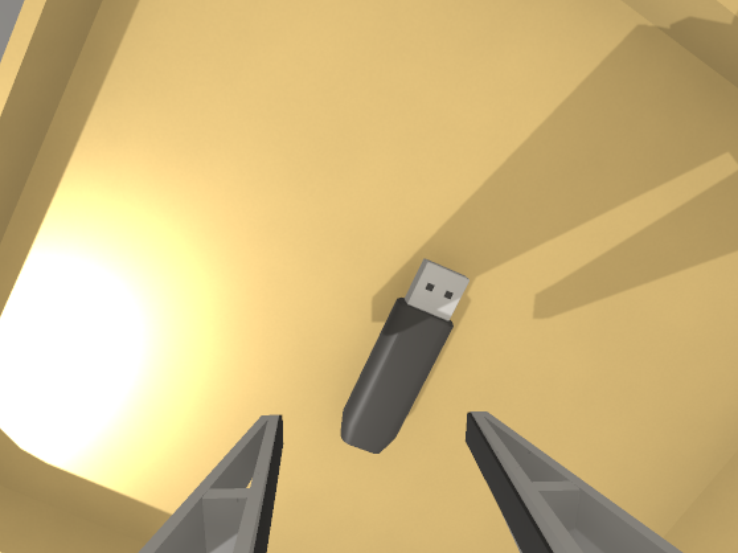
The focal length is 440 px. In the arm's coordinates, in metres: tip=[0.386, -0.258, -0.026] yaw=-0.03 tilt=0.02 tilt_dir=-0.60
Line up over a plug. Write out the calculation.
Plug: pixel (402, 357)
Going straight down, the gripper lands at: (361, 362)
Gap right in the picture ≈ 0.009 m
Gap up in the picture ≈ 0.006 m
Picture right, in the arm's axes = (cos(yaw), sin(yaw)) = (cos(-0.03), sin(-0.03)) = (1.000, -0.030)
Picture up, in the arm's axes = (-sin(yaw), cos(yaw)) = (0.030, 1.000)
Move = gap right × picture right + gap up × picture up = 0.009 × (1.000, -0.030) + 0.006 × (0.030, 1.000) = (0.009, 0.006) m
Goal = tip + move = (0.386, -0.258) + (0.009, 0.006) = (0.395, -0.252) m
Length of the move = √(0.009² + 0.006²) = 0.011 m
Lined up to begin with (within 0.02 m)? 0.011 < 0.02, so yes
